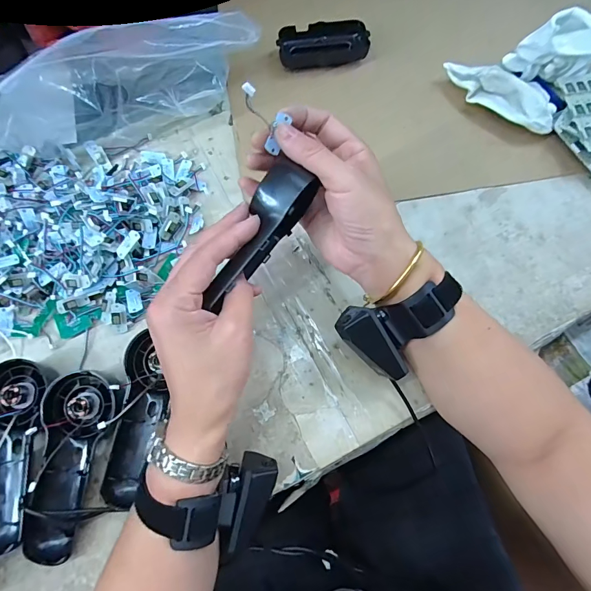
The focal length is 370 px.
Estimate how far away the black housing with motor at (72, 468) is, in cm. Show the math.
Endpoints: (90, 371), (30, 561)
True size ~ 17.0 cm
Apparent size = sqrt((90 - 30)**2 + (561 - 371)**2) = 199 px
Distance = focal length * true size / apparent size = 370 * 17.0 / 199 = 31.6 cm
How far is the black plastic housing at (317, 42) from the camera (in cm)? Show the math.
Endpoints: (278, 49), (370, 40)
True size ~ 11.8 cm
Apparent size = sqrt((370 - 278)**2 + (49 - 40)**2) = 92 px
Distance = focal length * true size / apparent size = 370 * 11.8 / 92 = 47.5 cm
